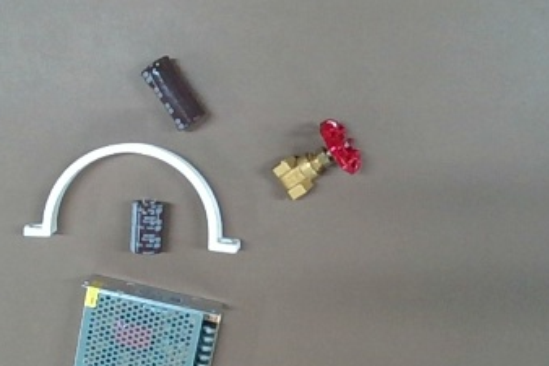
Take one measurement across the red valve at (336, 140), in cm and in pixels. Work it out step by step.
Physical size ≈ 5.1 cm
Edges: (324, 120), (355, 172)
Size in the image = √((355 − 324)² + (172 − 120)²) = 61 px
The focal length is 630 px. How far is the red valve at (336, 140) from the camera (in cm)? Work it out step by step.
Distance from the camera = focal length × physical size / size in the image = 630 × 5.1 / 61 = 52.7 cm
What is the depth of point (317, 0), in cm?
55.2
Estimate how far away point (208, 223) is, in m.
0.593
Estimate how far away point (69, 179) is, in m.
0.573
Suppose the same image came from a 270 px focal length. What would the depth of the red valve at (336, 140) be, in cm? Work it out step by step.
Distance from the camera = focal length × physical size / size in the image = 270 × 5.1 / 61 = 22.6 cm
